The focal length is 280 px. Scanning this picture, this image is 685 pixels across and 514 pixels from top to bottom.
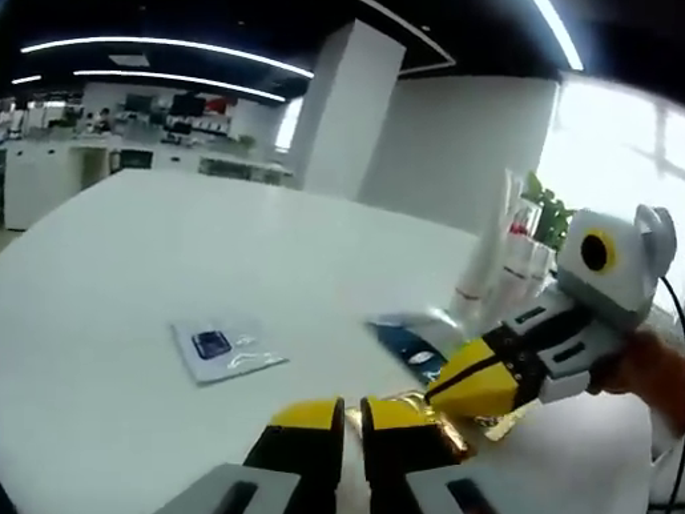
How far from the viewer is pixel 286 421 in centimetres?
8.1

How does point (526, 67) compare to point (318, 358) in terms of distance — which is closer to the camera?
point (318, 358)

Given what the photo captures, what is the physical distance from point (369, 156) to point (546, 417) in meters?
3.045

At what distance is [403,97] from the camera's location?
3.231 metres

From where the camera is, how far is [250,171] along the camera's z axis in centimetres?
252.7

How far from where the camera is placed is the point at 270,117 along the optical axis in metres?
4.446

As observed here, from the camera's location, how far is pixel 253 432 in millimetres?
107

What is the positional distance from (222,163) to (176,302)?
99.25 inches

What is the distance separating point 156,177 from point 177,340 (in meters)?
0.625

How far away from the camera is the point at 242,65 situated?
371.1cm

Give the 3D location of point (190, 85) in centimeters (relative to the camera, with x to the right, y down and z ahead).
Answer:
(-254.2, -288.8, 360.2)

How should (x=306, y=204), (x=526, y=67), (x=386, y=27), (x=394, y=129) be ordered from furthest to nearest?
(x=394, y=129) > (x=386, y=27) > (x=526, y=67) > (x=306, y=204)

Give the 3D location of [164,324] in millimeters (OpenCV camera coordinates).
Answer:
(-115, 42, 152)

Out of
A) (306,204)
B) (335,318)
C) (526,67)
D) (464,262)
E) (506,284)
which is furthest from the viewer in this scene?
(526,67)

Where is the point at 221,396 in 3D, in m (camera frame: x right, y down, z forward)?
(-0.061, 0.069, 0.121)

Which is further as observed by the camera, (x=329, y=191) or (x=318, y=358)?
(x=329, y=191)

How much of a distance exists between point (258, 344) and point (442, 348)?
0.516ft

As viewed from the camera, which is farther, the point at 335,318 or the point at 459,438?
the point at 335,318

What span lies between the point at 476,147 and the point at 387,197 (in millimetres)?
1283

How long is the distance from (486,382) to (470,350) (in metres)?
0.028

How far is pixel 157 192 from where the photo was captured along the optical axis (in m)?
0.444

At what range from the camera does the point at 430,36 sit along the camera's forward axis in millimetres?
2174

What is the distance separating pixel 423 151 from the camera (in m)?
3.003
